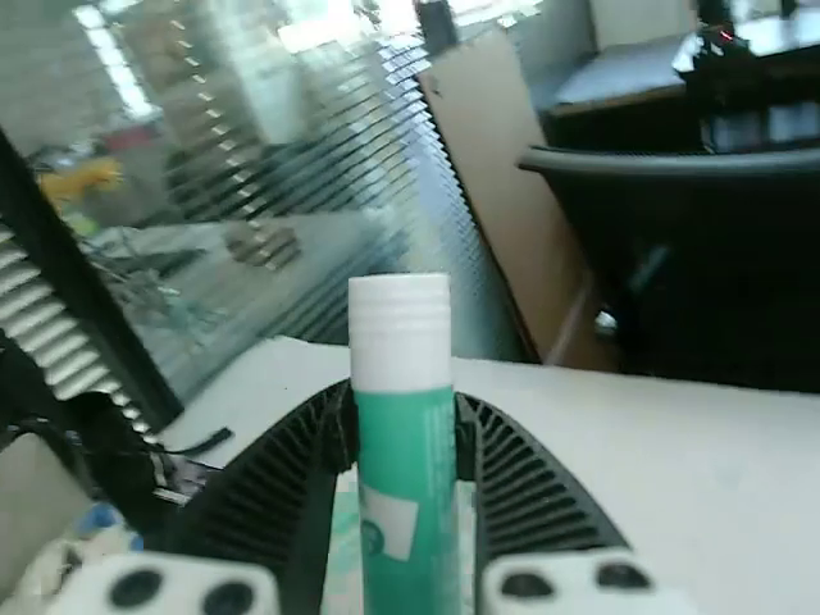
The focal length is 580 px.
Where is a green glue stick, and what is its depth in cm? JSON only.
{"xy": [400, 313], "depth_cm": 12.0}
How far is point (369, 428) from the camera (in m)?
0.12
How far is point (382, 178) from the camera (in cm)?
105.0
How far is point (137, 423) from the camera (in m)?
0.72
